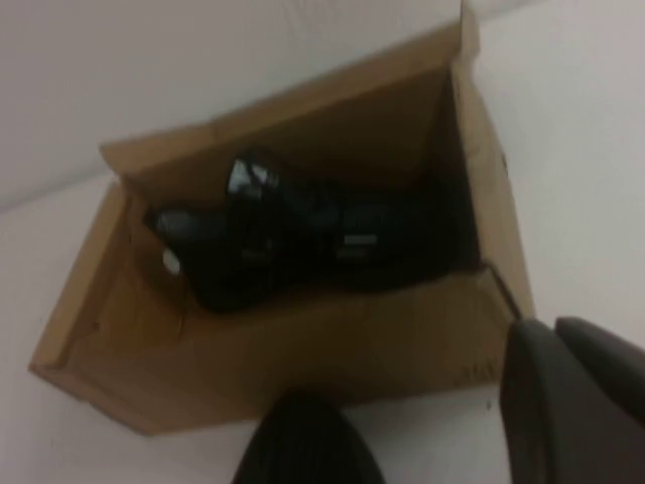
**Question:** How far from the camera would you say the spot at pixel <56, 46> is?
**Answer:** The camera is 72.7 cm from the spot at pixel <56, 46>.

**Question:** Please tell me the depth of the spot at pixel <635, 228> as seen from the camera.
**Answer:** It's about 43.0 cm away.

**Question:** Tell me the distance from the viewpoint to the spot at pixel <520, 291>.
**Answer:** I'd say 37.3 cm.

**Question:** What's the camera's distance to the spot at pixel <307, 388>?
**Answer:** About 41.9 cm from the camera.

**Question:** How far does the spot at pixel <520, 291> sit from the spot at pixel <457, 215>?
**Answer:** 9.8 cm

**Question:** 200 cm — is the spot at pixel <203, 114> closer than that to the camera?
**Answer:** yes

